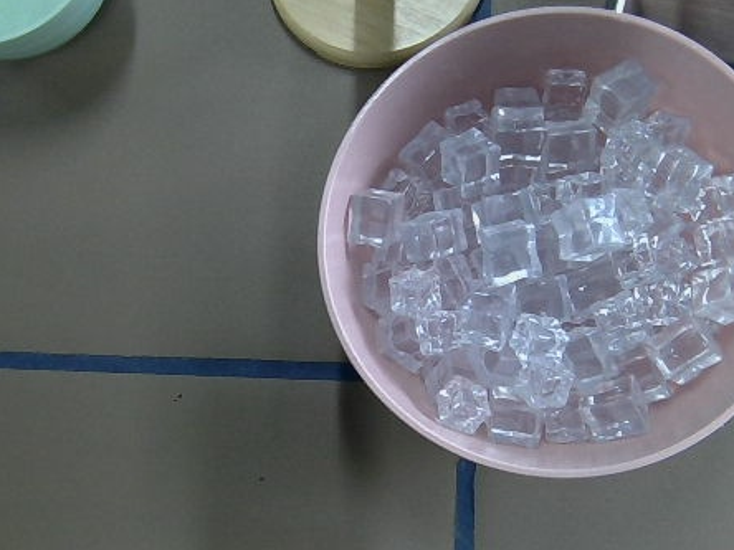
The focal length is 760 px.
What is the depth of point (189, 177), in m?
0.443
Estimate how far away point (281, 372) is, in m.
0.425
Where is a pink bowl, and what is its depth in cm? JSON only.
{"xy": [508, 48], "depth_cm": 34.8}
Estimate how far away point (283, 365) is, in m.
0.426
